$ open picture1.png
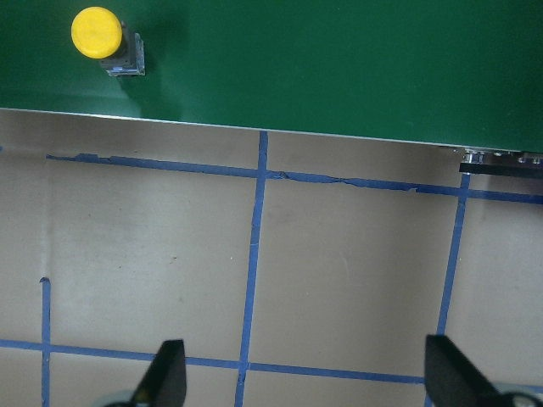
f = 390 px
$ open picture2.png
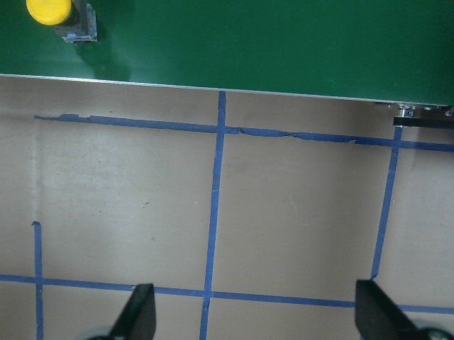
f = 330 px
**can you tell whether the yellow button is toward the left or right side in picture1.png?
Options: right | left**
left

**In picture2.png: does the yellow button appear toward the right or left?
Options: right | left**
left

